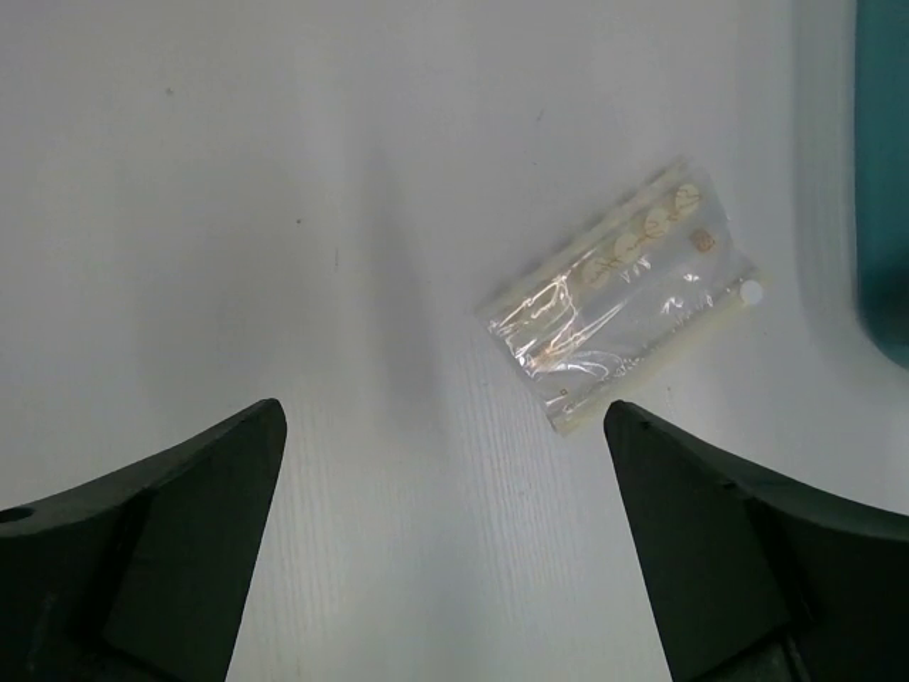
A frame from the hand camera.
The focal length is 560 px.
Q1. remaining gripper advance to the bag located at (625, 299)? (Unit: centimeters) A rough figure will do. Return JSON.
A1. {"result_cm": 16}

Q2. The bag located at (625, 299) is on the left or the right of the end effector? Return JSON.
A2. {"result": "right"}

